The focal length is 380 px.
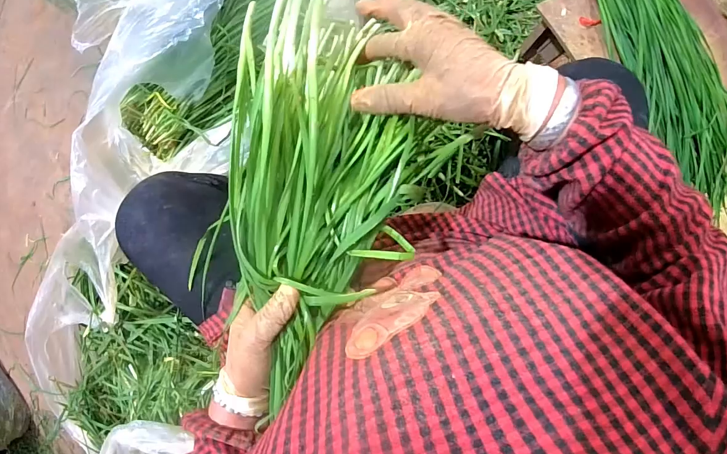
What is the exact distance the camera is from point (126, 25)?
429 millimetres

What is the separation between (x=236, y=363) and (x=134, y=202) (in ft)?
0.78

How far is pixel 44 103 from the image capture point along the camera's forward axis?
2.685 ft

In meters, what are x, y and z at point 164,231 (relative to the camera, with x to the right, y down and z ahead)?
(-0.214, 0.000, 0.370)

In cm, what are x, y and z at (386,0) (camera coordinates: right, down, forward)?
(2.4, -19.5, 28.4)

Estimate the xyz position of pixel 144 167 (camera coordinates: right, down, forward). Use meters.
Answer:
(-0.413, -0.125, 0.632)

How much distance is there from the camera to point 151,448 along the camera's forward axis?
1.542 feet

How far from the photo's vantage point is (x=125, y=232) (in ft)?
1.23

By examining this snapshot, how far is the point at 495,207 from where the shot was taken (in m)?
0.42

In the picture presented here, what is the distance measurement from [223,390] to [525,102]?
331 millimetres

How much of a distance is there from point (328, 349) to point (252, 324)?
64 mm

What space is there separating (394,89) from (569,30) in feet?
1.13

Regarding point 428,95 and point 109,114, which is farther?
point 109,114

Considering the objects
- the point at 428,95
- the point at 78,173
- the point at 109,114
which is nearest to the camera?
the point at 428,95

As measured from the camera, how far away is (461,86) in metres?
0.24

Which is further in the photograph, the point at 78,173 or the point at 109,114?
the point at 109,114

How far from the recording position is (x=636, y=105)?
0.30 meters

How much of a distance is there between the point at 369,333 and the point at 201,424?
0.19 meters

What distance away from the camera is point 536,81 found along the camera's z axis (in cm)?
22.3

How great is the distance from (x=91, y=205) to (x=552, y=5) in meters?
0.71

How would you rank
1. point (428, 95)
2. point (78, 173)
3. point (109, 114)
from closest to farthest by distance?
point (428, 95) → point (78, 173) → point (109, 114)

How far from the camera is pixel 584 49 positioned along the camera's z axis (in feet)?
1.36
